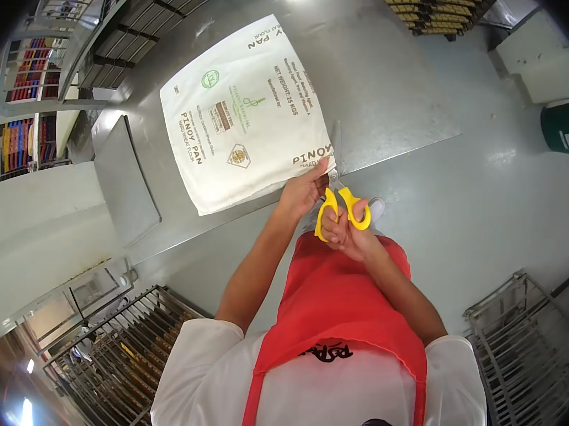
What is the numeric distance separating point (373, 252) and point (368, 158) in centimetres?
20.4

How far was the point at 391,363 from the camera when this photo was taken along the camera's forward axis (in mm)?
177

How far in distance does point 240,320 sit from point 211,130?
462 mm

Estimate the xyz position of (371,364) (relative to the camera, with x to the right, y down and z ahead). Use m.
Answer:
(0.098, 0.168, 0.187)

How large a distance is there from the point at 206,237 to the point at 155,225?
0.891 m

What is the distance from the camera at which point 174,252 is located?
1.887 meters

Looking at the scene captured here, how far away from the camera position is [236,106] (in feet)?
1.601

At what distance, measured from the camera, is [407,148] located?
1.342ft

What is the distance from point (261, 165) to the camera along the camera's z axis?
0.507m

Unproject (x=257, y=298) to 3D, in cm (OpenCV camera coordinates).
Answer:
(-5.4, 16.7, 40.6)

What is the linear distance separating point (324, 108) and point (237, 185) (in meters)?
0.278

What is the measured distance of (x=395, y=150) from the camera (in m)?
0.418

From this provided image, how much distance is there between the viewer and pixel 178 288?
2.247 meters

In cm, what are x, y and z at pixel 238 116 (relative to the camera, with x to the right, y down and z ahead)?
(-11.3, -24.0, 49.4)

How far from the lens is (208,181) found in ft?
1.831

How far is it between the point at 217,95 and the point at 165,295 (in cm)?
250.8

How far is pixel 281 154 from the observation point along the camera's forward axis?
483mm

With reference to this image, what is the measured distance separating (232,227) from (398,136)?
3.942ft
